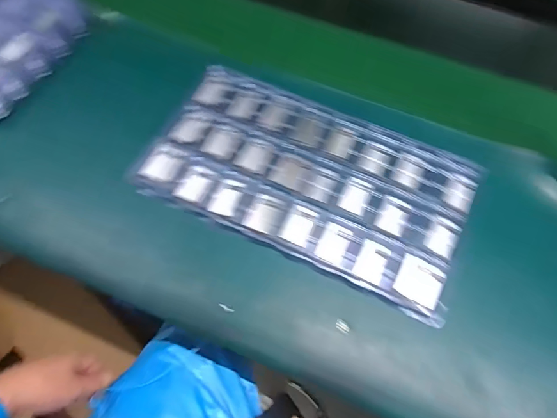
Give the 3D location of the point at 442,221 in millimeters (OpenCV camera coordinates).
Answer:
(192, 14, 443)

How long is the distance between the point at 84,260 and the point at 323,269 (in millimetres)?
262

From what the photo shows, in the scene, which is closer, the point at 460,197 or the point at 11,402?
the point at 11,402

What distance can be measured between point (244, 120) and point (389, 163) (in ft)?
0.641

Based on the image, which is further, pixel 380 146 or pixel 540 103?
pixel 540 103

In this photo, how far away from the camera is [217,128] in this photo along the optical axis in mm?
511

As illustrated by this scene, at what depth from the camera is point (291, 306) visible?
16.76 inches

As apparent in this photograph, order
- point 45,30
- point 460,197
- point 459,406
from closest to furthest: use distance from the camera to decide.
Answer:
point 459,406 < point 460,197 < point 45,30

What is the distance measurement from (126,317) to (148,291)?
466mm

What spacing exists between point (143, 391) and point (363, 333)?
0.861 feet

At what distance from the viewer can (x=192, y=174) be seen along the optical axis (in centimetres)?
48.6

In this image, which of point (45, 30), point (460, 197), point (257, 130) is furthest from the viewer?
point (45, 30)

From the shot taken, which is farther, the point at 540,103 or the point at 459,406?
the point at 540,103

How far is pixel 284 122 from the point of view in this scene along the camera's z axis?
0.515 metres

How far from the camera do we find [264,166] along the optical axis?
1.605 feet

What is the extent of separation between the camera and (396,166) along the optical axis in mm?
478

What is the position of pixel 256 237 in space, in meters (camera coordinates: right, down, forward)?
(-0.024, 0.032, 0.449)

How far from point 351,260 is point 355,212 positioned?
0.059 metres

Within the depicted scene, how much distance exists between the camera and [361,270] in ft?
1.402

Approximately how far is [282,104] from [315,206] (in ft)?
0.507

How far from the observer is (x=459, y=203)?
450 millimetres

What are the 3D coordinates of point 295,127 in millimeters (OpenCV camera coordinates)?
(23, -105, 509)

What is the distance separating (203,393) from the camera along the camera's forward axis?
0.470 metres
